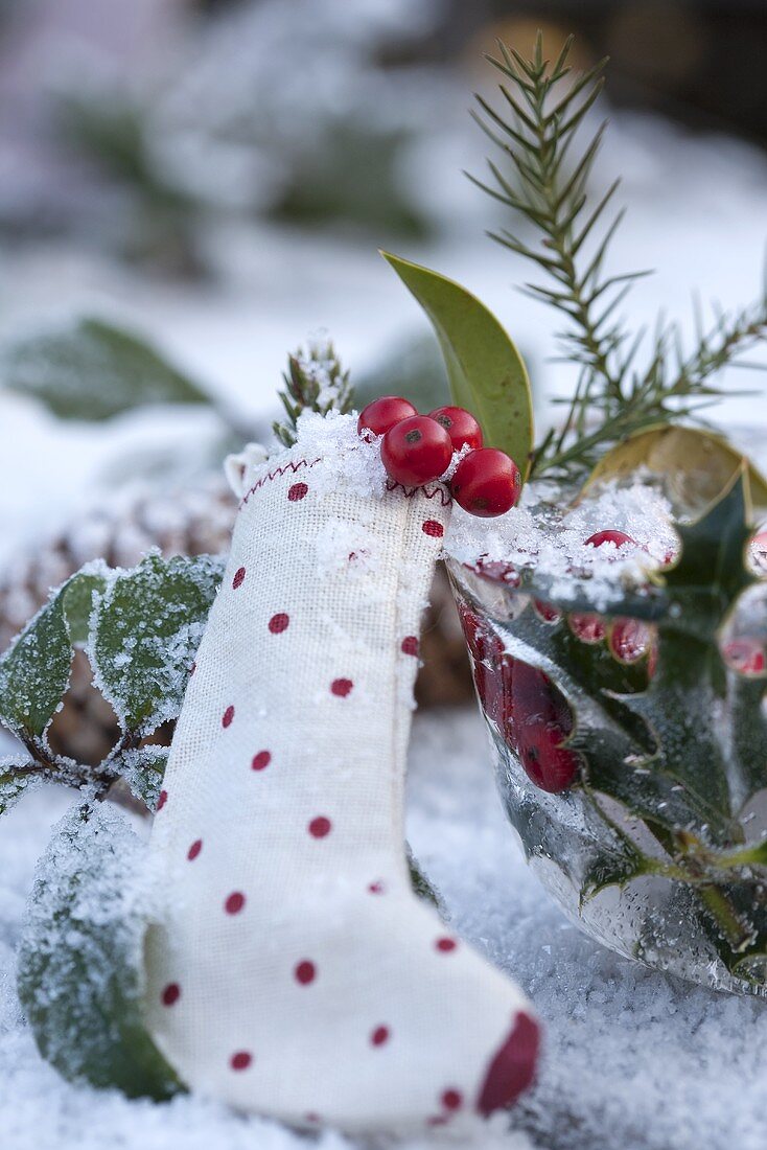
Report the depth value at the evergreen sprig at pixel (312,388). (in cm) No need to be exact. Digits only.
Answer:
28
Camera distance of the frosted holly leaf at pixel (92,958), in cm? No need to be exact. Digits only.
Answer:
23
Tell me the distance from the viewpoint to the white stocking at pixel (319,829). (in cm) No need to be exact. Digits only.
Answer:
23
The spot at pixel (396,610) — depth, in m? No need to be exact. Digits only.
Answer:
0.24
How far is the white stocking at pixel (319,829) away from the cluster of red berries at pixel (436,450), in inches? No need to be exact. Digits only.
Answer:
2
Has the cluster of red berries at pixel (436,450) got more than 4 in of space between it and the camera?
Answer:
Yes
